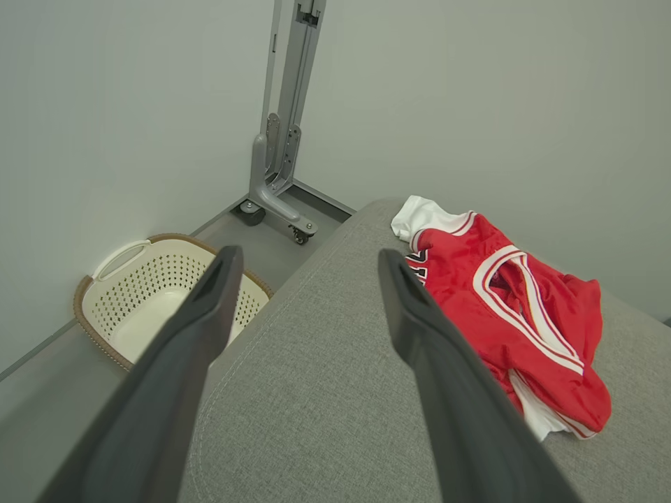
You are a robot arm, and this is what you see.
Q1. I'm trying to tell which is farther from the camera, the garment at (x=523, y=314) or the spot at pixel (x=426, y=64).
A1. The spot at pixel (x=426, y=64), it's more distant.

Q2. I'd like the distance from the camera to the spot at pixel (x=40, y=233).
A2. Around 15.3 inches.

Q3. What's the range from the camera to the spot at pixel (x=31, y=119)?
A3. It's roughly 12.6 inches from the lens.

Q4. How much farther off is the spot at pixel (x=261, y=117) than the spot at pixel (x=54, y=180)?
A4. Depth difference is 13.2 inches.

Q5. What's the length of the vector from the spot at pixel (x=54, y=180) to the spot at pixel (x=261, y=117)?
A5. roughly 17.0 inches

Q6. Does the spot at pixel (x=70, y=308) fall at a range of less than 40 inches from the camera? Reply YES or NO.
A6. YES.

